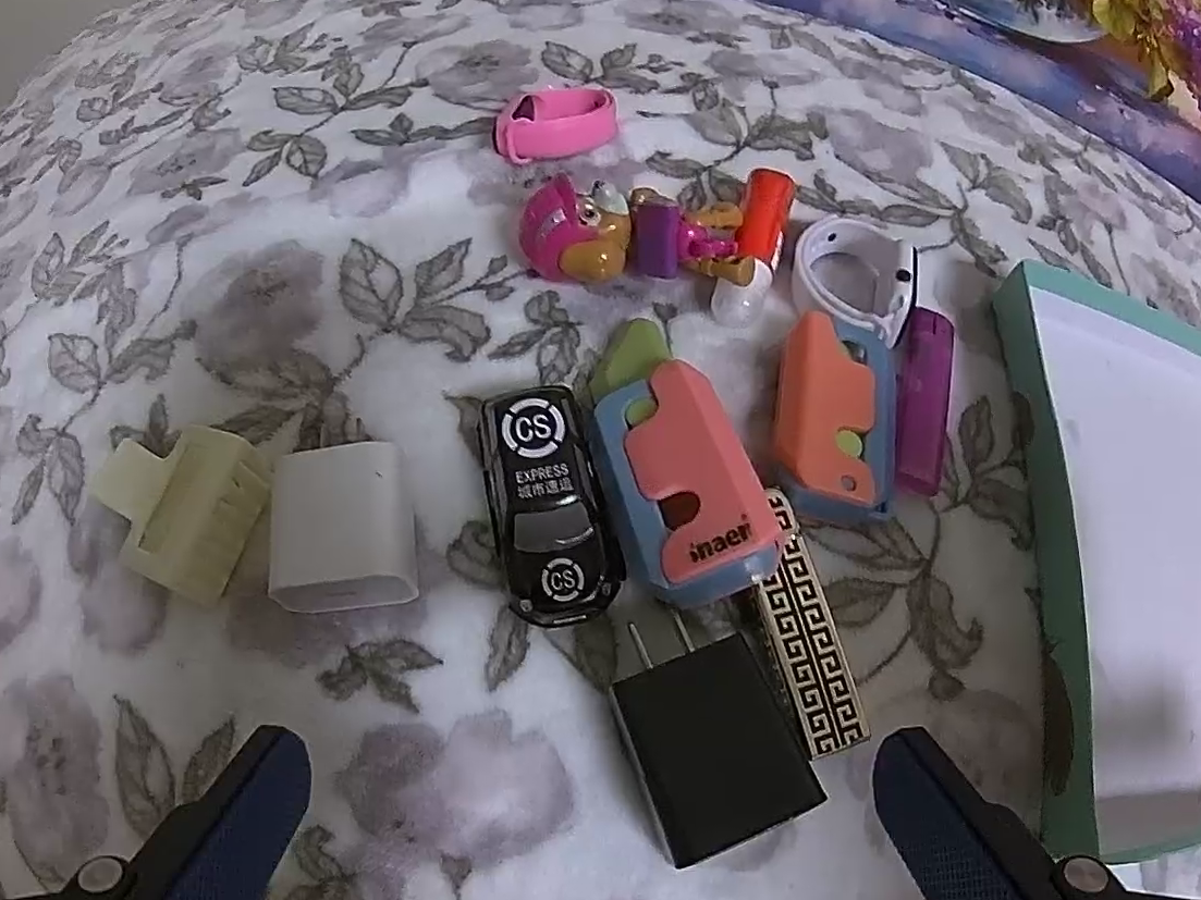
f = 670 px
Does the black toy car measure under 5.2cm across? yes
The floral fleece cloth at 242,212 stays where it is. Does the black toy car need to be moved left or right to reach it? left
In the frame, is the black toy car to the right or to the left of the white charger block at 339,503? right
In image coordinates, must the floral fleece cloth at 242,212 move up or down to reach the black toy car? down
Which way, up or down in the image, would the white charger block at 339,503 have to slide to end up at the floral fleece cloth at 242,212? up
